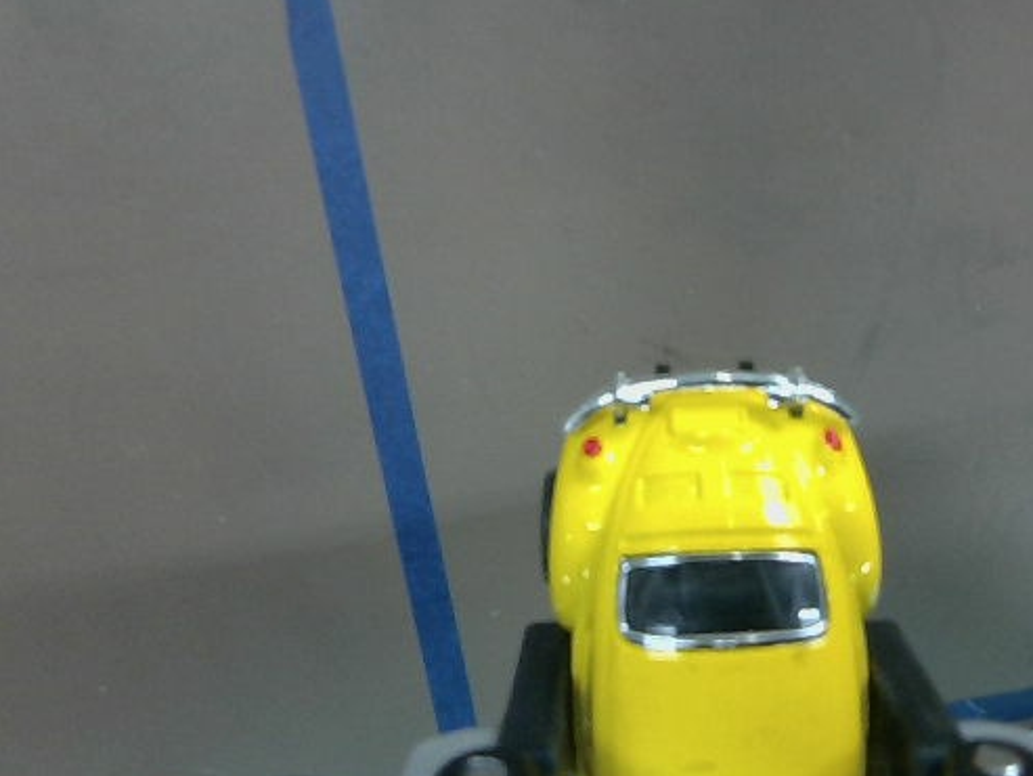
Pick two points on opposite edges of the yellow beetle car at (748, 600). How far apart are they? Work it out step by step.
Actual span: about 4.5 cm
Edges: (552, 600), (874, 600)
Span in pixels = 874 - 552 = 322 px
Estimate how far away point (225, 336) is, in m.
0.238
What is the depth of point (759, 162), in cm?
23.8
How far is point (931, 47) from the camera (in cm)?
23.4
